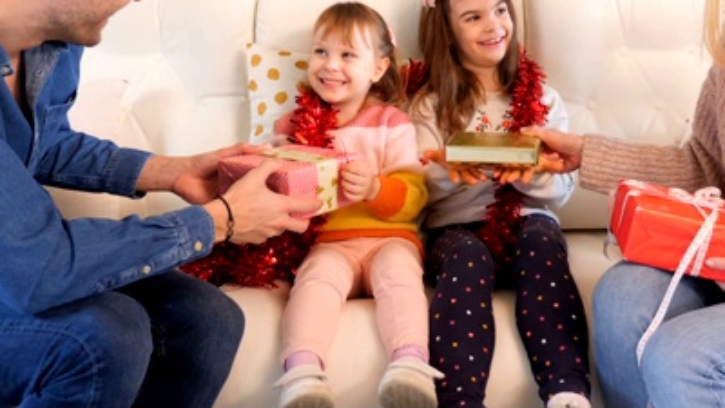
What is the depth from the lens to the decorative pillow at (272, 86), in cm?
223.6
